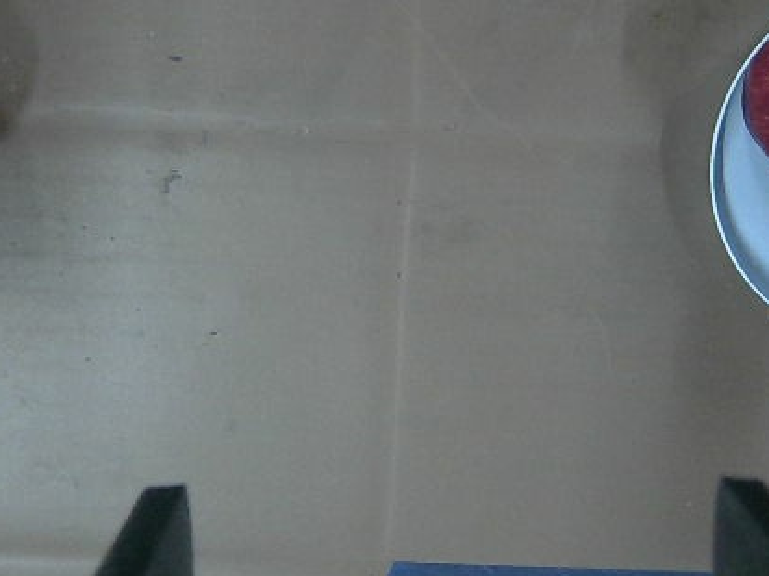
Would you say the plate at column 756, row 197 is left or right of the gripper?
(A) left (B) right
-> B
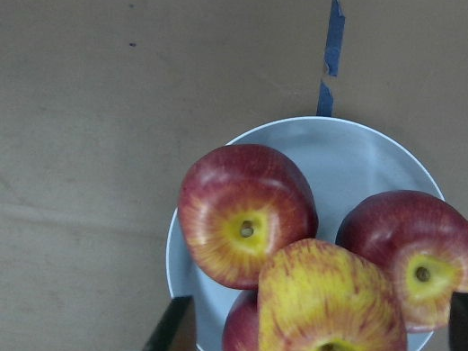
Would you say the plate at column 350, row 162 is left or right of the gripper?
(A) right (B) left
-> A
